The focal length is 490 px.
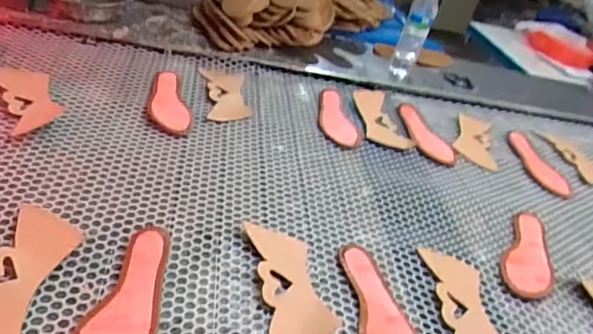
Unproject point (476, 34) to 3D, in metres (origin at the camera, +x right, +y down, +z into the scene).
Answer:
(0.641, -0.472, 1.755)

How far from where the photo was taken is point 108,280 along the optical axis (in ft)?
1.90

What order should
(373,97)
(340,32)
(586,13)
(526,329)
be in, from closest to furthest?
(526,329)
(373,97)
(340,32)
(586,13)

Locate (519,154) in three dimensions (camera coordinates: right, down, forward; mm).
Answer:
(466, -27, 1033)

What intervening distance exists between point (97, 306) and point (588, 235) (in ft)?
2.60

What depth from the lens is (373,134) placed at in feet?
3.20

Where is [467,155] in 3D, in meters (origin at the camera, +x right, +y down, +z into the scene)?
(0.344, -0.023, 0.994)

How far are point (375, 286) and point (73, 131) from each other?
1.691ft

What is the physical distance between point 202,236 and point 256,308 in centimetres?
13.6

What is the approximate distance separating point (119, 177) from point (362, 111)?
537 millimetres

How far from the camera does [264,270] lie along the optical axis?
62.2 centimetres

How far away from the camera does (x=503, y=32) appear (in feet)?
5.66

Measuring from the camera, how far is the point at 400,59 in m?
1.20

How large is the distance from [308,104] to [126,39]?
0.41 meters

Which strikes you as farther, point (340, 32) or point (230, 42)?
point (340, 32)

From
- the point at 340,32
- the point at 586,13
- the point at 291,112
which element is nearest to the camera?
the point at 291,112

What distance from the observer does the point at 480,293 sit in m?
0.69

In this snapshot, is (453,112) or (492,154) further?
(453,112)

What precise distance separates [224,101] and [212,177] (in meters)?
0.24

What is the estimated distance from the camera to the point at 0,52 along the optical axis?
89.7 centimetres

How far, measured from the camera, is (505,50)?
162.9 cm

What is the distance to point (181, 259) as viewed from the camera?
2.051 ft

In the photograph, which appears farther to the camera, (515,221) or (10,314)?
(515,221)
